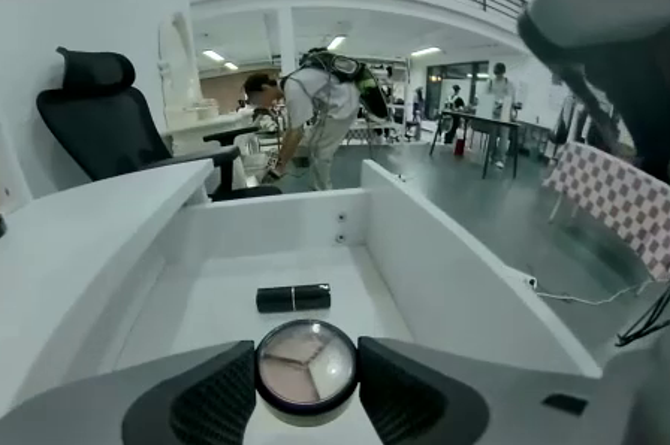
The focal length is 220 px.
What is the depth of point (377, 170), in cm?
24.1
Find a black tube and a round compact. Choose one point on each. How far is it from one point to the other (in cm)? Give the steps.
Black tube: pixel (292, 297), depth ≈ 21.4 cm
Round compact: pixel (307, 372), depth ≈ 8.5 cm
Offset in the image plane ≈ 1.4 cm
Depth offset = 21.4 − 8.5 = 12.9 cm
Total distance = √(offset in the image plane² + depth offset²) = √(1.4² + 12.9²) = 13.0 cm
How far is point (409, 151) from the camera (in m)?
3.489
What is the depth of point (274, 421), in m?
0.132
